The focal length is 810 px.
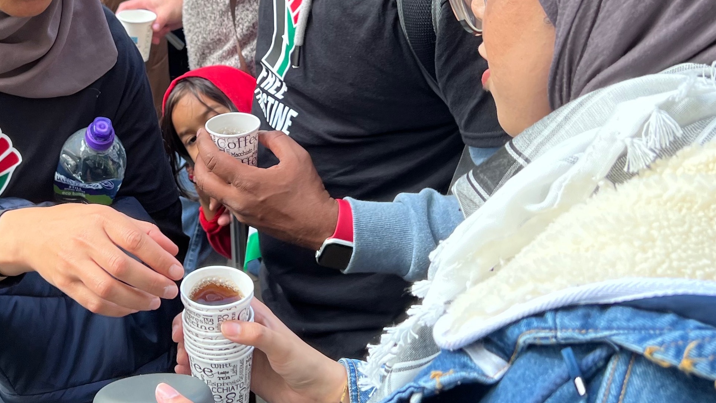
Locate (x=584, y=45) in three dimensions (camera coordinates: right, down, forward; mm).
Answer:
(303, -210, 1096)

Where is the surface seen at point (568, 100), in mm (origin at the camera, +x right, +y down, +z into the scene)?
(304, -146, 1182)

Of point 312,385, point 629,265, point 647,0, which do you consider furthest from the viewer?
point 312,385

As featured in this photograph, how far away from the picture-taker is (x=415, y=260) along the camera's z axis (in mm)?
1787

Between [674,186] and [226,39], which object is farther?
[226,39]

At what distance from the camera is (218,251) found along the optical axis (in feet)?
9.23

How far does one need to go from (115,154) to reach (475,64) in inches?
34.7

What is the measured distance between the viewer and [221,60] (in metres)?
3.22

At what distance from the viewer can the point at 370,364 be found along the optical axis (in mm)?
1183

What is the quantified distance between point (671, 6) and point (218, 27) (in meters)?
2.44

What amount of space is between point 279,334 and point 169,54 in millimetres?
3371

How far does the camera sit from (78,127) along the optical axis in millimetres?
1941

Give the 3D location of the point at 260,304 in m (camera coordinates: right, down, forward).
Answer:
(-0.20, 0.21, 1.67)

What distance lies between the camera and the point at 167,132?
2.88 m

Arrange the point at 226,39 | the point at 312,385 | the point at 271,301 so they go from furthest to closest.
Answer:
the point at 226,39, the point at 271,301, the point at 312,385

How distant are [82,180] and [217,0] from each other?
1.47 meters

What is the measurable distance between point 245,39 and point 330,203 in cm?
143

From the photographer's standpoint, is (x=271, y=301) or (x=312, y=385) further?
(x=271, y=301)

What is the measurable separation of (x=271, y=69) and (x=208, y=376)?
999 millimetres

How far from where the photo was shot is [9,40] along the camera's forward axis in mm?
1871

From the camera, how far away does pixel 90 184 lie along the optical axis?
6.29 feet

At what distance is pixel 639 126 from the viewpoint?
3.04 feet
